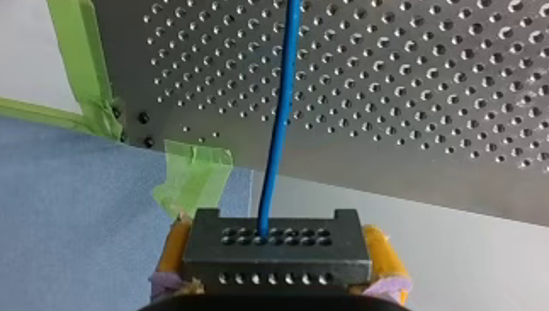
What distance separates the surface at (177, 157) from the camera? -> 519 millimetres.
At what distance from the camera does the surface at (466, 0) appear? -> 349 millimetres.
If I'm looking through this camera, how far away is the surface at (43, 238)? -> 671 millimetres.
How far away does the surface at (313, 65) sit from the point where this was shot? -> 415 millimetres.
Please tell me the depth of the surface at (198, 4) as seen from the camera. -> 400 millimetres.
